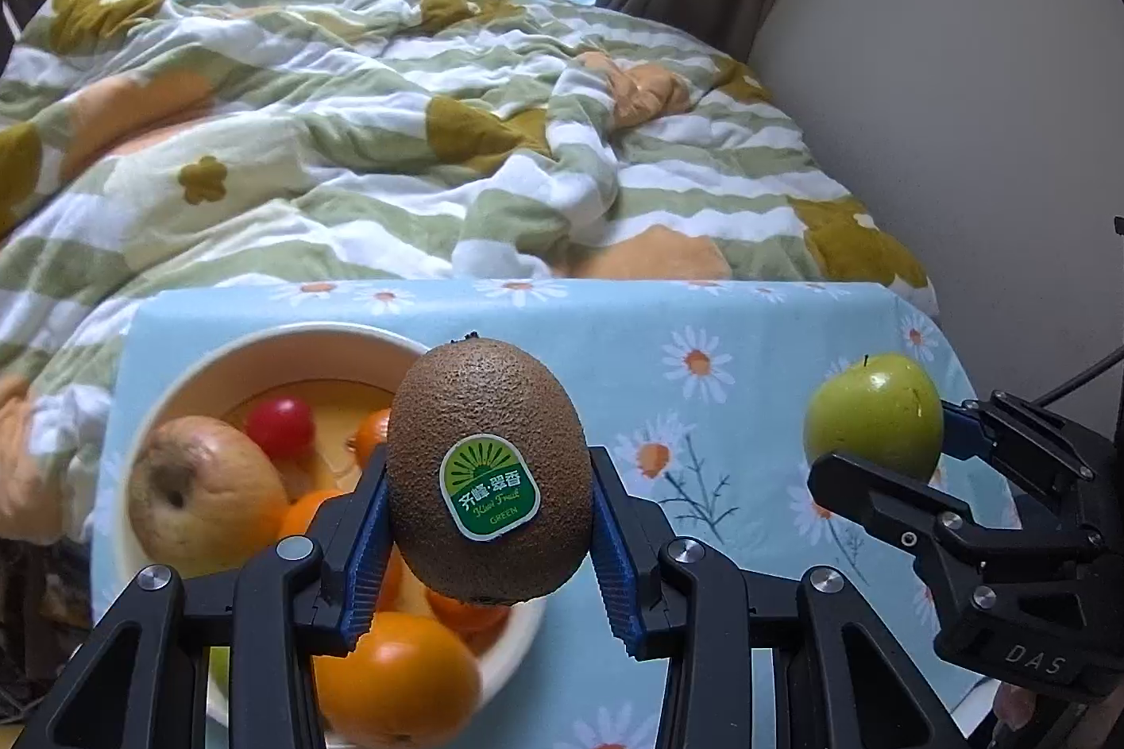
How wide is the brown kiwi at (488, 466) where the fingers would close on it? -> Roughly 4.5 centimeters.
Distance of the green apple at (874, 415) from the lens? -> About 11.0 centimeters from the camera.
How far is it from the green apple at (874, 415) over to the pale apple at (202, 502)? -> That's roughly 22.4 centimeters.
Tell me the distance from the camera to the cream fruit bowl at (306, 343). -> About 23.0 centimeters.
What's farther from the viewpoint: the brown kiwi at (488, 466) or the pale apple at (202, 502)? -> The pale apple, by depth.
